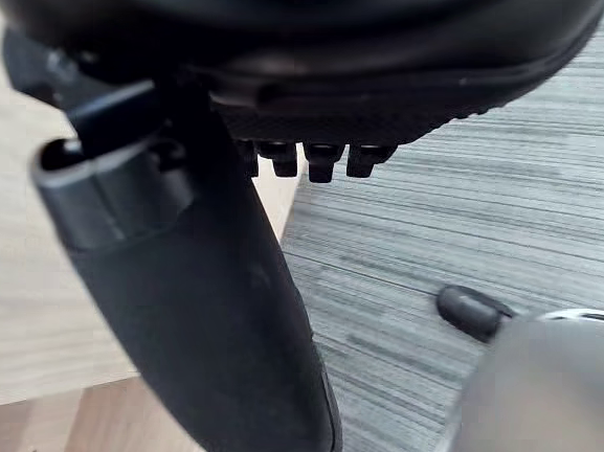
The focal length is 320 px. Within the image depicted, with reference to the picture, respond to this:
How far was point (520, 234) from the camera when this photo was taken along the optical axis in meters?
0.527

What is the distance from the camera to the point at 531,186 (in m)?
0.535

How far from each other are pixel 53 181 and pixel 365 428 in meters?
0.655

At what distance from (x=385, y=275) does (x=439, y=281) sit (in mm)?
93

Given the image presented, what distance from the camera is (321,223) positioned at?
686 millimetres

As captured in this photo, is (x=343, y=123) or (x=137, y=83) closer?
(x=137, y=83)

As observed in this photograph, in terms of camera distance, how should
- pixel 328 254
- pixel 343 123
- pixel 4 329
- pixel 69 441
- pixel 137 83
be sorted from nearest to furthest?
1. pixel 137 83
2. pixel 343 123
3. pixel 4 329
4. pixel 328 254
5. pixel 69 441

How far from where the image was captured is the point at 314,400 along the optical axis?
7.6 cm

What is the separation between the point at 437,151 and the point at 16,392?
69.5 centimetres

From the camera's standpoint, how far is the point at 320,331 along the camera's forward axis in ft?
2.093

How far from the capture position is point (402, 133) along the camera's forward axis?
2.97 inches

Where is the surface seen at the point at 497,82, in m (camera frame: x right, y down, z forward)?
(0.033, -0.024, 0.054)

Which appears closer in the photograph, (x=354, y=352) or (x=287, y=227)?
(x=354, y=352)

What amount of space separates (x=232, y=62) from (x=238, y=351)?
51 millimetres

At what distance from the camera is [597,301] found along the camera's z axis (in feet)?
1.535

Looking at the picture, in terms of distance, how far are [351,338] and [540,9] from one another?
0.618 m

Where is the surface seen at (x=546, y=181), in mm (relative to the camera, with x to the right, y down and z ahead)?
(406, -74, 527)

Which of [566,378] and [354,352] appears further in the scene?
[354,352]

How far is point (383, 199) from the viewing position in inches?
25.13

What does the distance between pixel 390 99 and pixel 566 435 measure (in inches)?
7.73

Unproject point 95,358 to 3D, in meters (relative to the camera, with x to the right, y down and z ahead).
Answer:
(-0.242, 0.156, 0.371)

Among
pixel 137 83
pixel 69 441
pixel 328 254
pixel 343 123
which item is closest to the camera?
pixel 137 83

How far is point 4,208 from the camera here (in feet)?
0.857
